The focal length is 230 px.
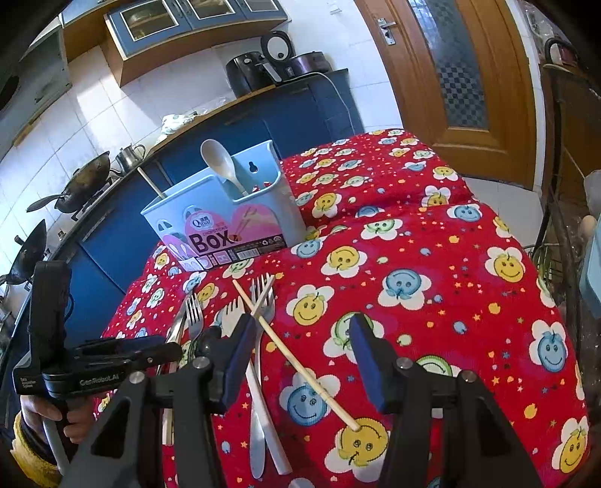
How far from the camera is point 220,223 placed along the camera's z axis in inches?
9.39

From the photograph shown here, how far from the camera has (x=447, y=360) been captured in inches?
4.12

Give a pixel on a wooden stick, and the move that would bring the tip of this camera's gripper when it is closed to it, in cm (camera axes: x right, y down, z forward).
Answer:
[151, 183], offset (-22.2, -15.0, 14.3)

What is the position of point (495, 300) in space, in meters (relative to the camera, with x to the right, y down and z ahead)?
(0.129, 0.027, 0.111)

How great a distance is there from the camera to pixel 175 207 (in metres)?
0.229

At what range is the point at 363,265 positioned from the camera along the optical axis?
186 millimetres

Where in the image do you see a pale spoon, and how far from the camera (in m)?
(222,161), 0.243 m

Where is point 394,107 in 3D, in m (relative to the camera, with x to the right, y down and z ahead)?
(0.574, -0.944, 1.108)

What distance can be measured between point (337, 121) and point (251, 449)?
4.674ft

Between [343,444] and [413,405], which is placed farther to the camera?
[343,444]

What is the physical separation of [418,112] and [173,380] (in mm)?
1490

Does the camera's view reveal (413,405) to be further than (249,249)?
No

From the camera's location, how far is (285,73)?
1039mm

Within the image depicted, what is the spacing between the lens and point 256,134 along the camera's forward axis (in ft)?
2.764

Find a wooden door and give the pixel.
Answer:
(451, 75)

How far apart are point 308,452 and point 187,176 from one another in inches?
32.78

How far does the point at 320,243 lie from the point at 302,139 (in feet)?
3.233

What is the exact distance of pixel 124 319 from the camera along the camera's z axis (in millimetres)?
301

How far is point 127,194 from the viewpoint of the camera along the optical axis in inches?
22.09
